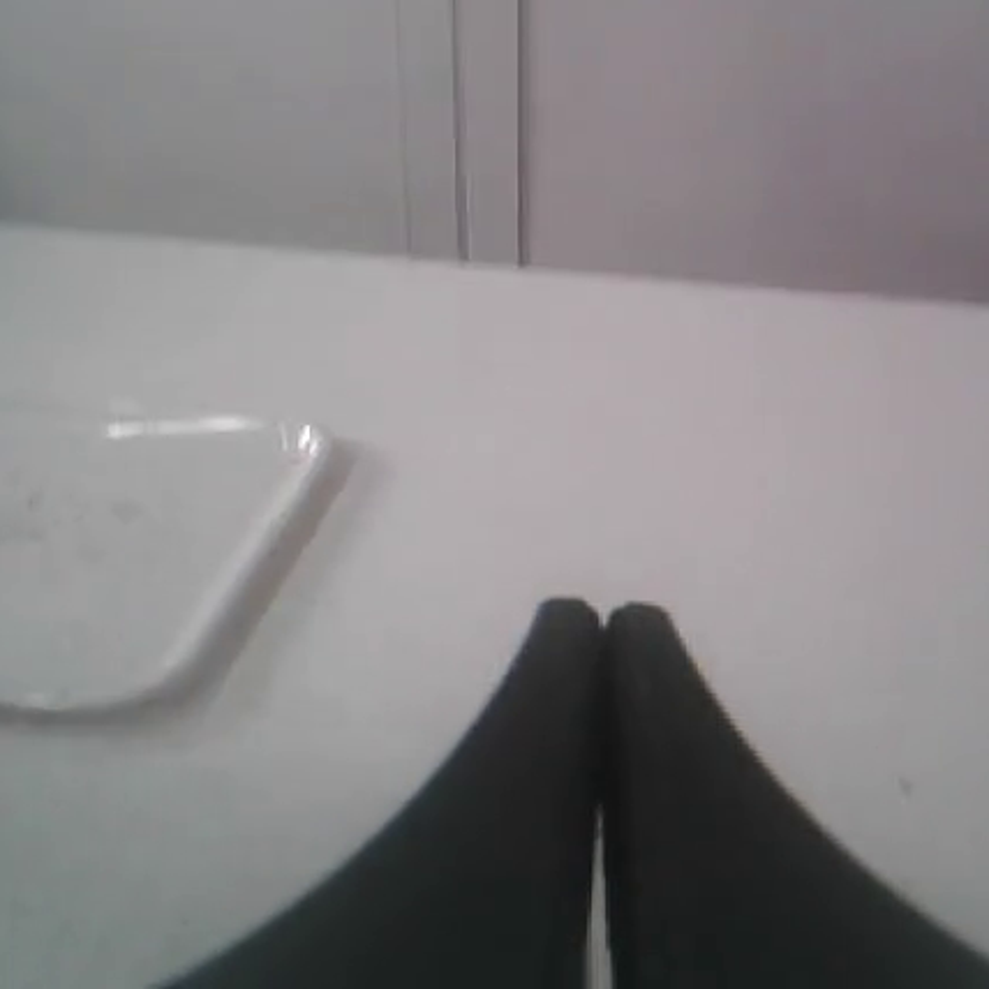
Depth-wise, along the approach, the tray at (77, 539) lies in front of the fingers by thirty-two centimetres.
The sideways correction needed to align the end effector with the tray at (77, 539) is twenty-one centimetres to the left.
